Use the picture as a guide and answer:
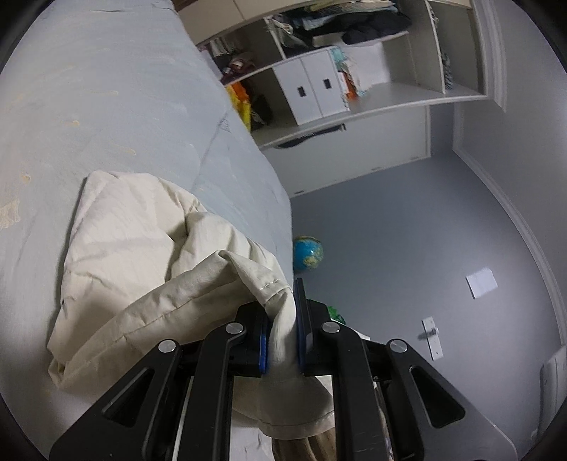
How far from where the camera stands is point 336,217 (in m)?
2.199

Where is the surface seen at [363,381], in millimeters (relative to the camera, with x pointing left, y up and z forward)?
(-22, -42, 48)

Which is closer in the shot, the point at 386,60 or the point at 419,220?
the point at 386,60

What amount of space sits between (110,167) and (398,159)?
107.73 inches

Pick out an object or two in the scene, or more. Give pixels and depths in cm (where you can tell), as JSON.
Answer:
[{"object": "pale blue bed", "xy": [106, 106]}, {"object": "globe", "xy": [307, 253], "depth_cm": 169.5}, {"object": "cream quilted garment", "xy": [135, 241]}]

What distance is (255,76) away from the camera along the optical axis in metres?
1.432

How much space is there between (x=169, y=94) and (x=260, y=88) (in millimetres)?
1490

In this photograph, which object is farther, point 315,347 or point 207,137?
point 207,137

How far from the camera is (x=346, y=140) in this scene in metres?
2.050

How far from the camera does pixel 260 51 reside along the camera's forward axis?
1.151m

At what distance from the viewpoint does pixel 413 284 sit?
5.188ft

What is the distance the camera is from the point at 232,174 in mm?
609

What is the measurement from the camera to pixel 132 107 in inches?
10.10

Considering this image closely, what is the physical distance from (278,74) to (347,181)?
158.9 centimetres

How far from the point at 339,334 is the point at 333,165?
240.2 cm

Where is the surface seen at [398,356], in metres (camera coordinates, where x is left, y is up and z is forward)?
(-0.037, -0.041, 0.055)

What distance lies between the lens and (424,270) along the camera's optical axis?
5.252 feet

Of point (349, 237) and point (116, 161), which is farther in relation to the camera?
point (349, 237)
